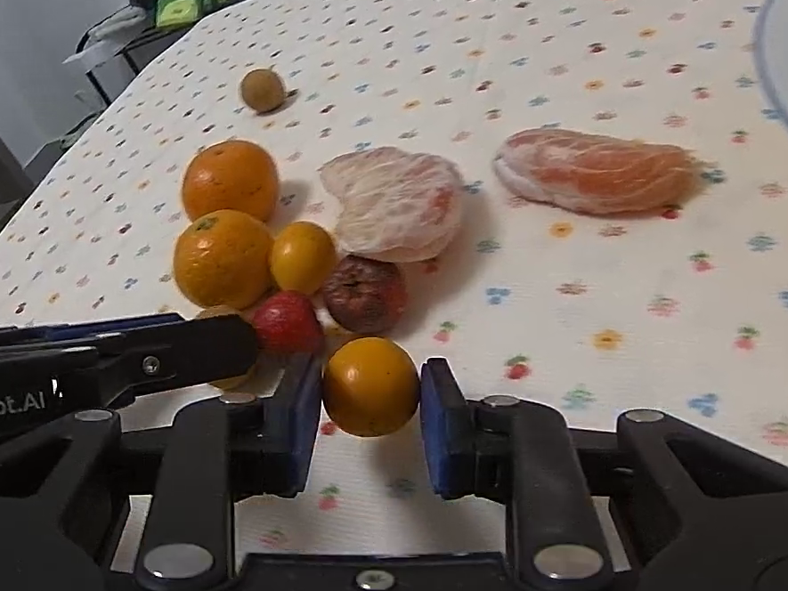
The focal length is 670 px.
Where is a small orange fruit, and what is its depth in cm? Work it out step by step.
Position in the image: (230, 175)
Edge pixels: (184, 178), (278, 181)
Size in the image = √((278 − 184)² + (181 − 178)²) = 94 px
True size ≈ 4.0 cm
Distance from the camera = focal length × true size / size in the image = 670 × 4.0 / 94 = 28.5 cm
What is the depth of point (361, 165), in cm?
26.3
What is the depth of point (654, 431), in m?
0.085
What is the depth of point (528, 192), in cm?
22.5
